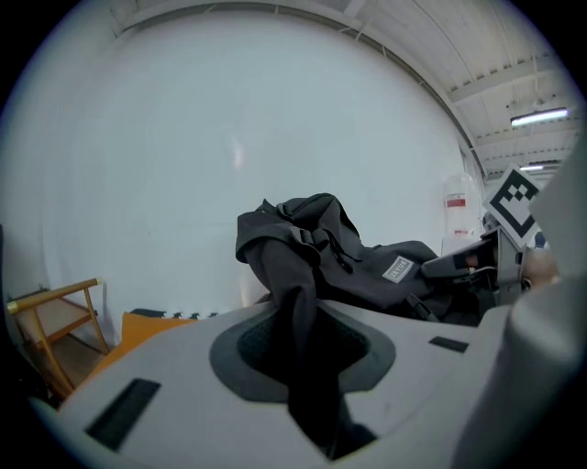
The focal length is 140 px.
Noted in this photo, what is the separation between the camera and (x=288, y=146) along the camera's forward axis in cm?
44.3

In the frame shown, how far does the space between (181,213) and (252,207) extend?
233 millimetres

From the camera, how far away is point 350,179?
518mm

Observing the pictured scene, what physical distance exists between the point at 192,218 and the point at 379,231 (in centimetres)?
73.0

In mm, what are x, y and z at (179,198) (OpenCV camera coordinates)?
(-365, -111, 356)

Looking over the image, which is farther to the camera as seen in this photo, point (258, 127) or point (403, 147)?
point (403, 147)

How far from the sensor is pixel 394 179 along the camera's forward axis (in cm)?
59.8

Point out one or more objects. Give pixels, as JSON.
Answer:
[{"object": "black strap", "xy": [299, 320]}, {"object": "backpack", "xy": [348, 266]}]

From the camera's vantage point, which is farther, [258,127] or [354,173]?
[354,173]

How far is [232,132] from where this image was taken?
1.267 ft

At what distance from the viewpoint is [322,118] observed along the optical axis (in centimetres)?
47.2

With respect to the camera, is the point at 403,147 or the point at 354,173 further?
the point at 403,147

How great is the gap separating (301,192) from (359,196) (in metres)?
0.253

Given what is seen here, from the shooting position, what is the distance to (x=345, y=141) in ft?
1.660

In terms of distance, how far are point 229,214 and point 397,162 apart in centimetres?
85.2

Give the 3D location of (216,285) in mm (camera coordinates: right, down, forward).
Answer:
(-255, 170, 401)

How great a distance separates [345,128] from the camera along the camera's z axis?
504 millimetres

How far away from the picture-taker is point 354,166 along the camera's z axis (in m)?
0.522
